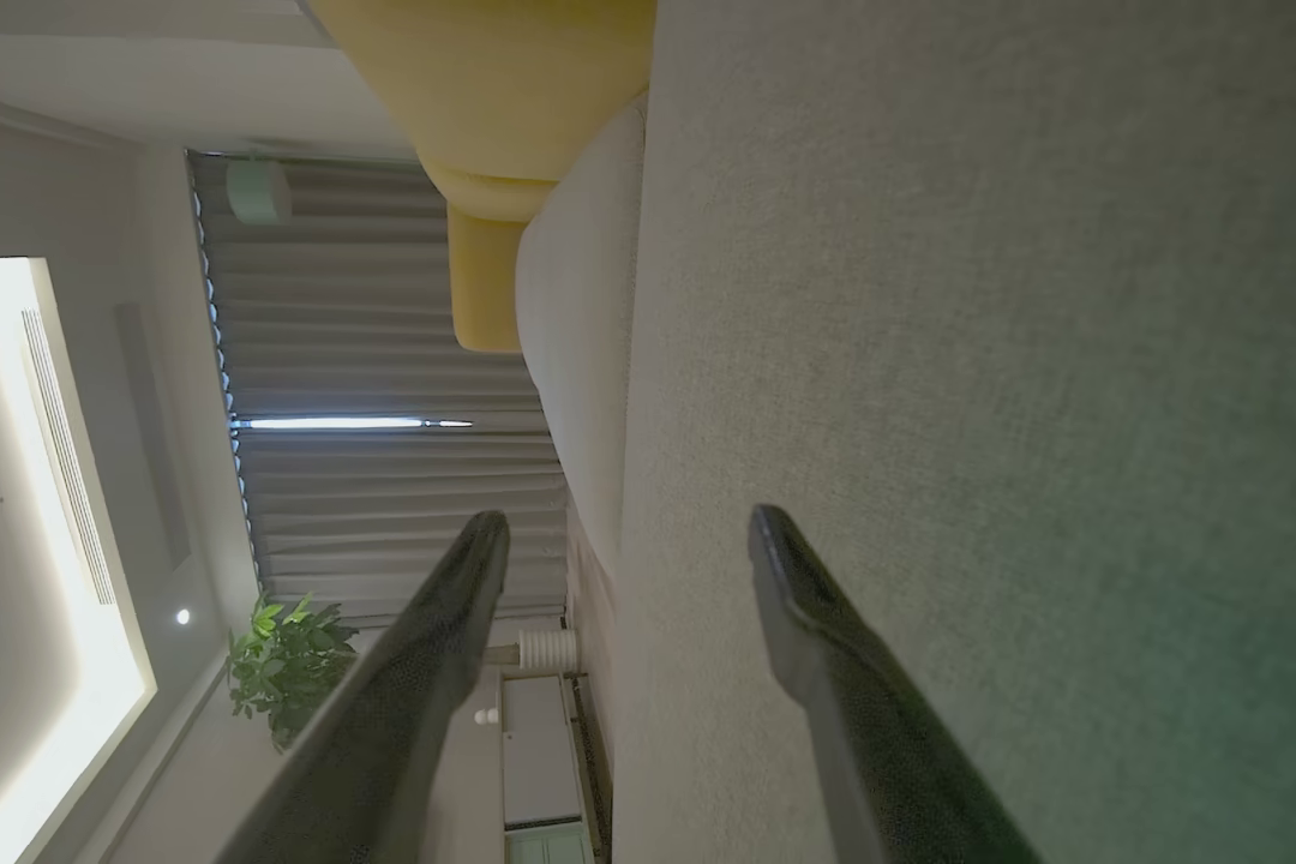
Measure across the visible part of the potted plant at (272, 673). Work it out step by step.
Physical size ~ 65.4 cm
Endpoints: (243, 712), (321, 610)
Size in the image = sqrt((321 - 243)**2 + (712 - 610)**2) = 128 px
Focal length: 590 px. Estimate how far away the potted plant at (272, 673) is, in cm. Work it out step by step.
Depth = focal length * physical size / size in the image = 590 * 65.4 / 128 = 301.5 cm
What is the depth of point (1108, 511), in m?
0.099
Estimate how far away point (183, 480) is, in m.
3.371
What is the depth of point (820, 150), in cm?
16.7
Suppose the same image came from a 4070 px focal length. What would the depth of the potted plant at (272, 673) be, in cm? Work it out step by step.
Depth = focal length * physical size / size in the image = 4070 * 65.4 / 128 = 2079.5 cm
